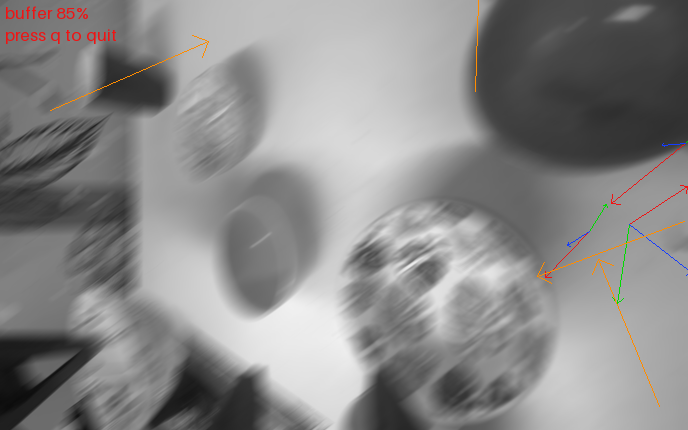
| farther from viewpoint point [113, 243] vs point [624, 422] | Point [113, 243]. |
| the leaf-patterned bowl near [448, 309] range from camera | 0.227 m. |
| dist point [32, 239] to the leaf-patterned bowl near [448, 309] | 0.740 m. |
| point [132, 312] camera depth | 0.214 m. |
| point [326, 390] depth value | 0.320 m. |
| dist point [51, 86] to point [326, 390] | 0.717 m. |
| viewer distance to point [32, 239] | 0.515 m. |
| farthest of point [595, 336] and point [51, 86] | Point [51, 86]. |
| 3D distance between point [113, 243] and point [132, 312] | 0.554 m. |
